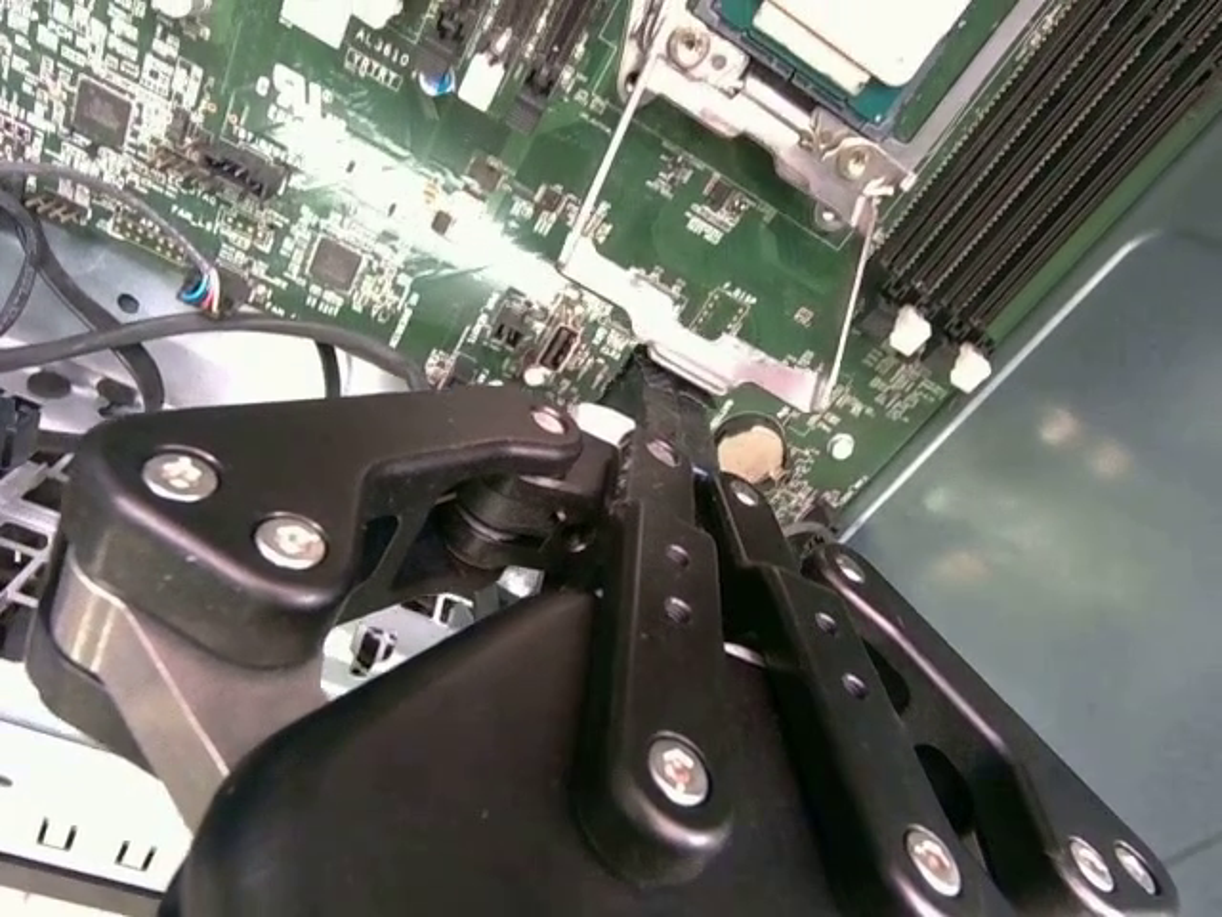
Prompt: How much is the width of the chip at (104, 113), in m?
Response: Around 0.012m across.

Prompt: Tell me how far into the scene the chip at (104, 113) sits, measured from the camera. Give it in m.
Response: It's about 0.171m away.

